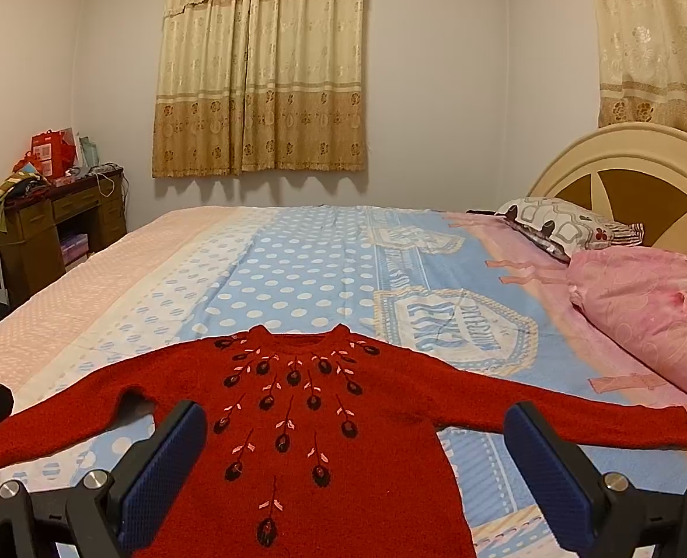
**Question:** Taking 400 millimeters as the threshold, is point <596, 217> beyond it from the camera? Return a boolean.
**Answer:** True

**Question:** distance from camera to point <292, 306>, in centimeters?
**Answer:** 71.8 centimeters

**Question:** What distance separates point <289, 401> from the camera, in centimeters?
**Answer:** 45.3 centimeters

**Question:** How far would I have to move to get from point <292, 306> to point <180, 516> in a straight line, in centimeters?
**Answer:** 48.0 centimeters

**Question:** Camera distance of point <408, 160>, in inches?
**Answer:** 90.7 inches

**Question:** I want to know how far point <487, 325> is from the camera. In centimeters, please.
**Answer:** 65.6 centimeters

